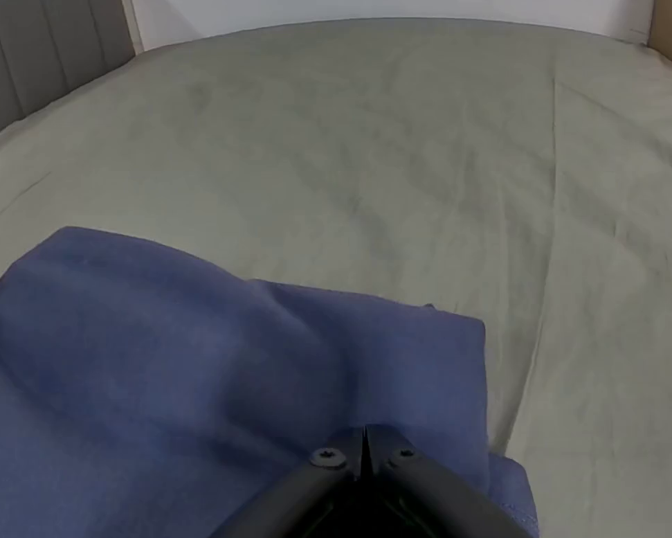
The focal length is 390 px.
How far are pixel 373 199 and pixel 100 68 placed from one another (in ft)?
3.731

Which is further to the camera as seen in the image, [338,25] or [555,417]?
[338,25]

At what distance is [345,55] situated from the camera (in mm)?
536

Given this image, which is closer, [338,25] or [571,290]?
[571,290]

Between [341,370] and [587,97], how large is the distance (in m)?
0.414

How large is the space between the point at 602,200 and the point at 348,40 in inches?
23.07

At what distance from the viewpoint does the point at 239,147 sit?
0.316 meters

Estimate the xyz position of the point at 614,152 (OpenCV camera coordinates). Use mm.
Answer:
(223, -94, 255)

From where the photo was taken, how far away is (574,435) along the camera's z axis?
116mm

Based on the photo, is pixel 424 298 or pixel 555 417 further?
pixel 424 298

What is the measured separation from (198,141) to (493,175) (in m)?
0.260

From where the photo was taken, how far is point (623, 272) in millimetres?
167

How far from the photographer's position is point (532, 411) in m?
0.127

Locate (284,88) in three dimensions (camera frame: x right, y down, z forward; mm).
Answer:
(-63, -209, 428)

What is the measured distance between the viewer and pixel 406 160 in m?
0.267

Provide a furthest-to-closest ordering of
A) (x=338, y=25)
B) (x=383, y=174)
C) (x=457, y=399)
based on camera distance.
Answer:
1. (x=338, y=25)
2. (x=383, y=174)
3. (x=457, y=399)

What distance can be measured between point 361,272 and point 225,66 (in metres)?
0.552

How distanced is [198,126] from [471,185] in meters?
0.281

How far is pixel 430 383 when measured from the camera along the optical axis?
12.7cm

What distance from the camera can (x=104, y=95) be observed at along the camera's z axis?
62.2 cm

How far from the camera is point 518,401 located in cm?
13.1

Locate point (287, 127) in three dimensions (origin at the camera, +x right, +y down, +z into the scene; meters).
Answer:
(-0.045, -0.127, 0.338)

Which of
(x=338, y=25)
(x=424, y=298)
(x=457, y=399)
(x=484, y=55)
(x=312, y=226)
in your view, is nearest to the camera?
(x=457, y=399)
